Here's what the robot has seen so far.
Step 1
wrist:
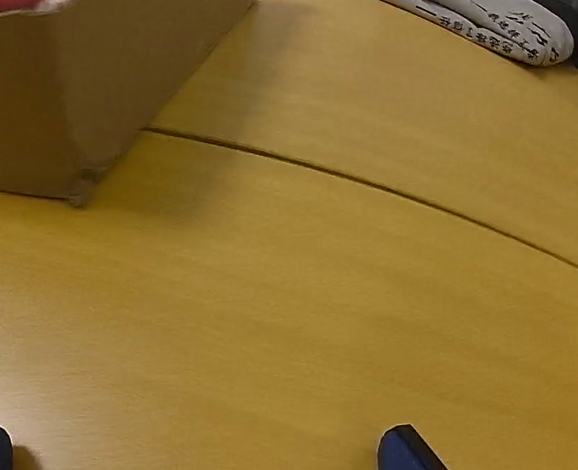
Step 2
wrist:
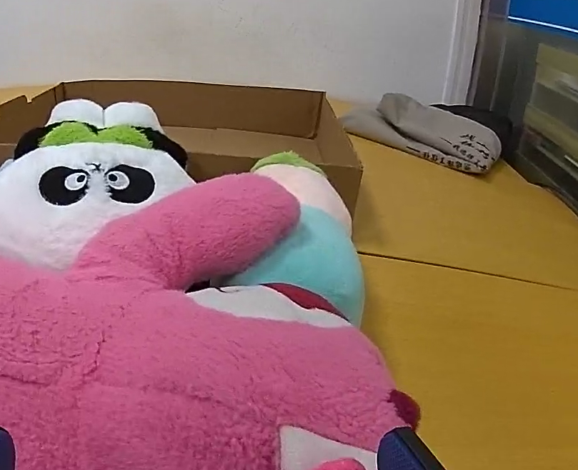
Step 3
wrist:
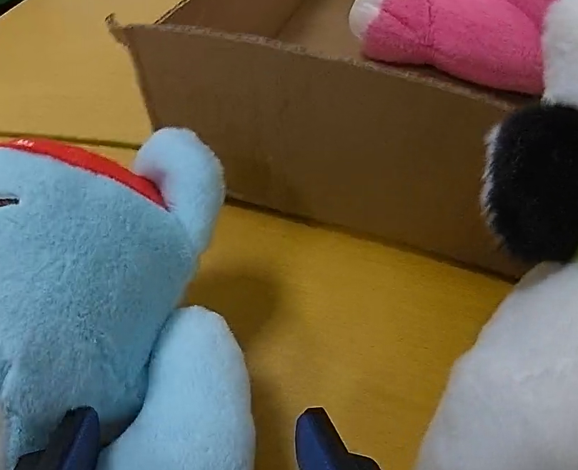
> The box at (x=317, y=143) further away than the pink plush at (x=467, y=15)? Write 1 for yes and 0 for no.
0
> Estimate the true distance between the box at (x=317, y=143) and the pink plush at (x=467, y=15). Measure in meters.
0.176
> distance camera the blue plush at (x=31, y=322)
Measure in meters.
0.085
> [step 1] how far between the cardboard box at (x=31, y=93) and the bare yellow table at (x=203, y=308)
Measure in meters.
0.100
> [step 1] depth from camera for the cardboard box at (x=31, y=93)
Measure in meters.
0.133
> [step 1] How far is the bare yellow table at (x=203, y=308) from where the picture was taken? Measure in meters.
0.139
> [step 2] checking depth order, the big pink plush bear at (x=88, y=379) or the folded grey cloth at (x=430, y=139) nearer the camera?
big pink plush bear
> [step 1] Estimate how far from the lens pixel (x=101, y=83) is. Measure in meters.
0.157
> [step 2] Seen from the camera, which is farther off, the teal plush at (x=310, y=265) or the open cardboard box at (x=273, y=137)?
open cardboard box
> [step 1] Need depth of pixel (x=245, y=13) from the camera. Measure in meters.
0.365
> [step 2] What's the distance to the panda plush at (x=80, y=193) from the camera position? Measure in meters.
0.244
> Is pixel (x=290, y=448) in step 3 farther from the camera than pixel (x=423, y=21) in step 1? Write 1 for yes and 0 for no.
0
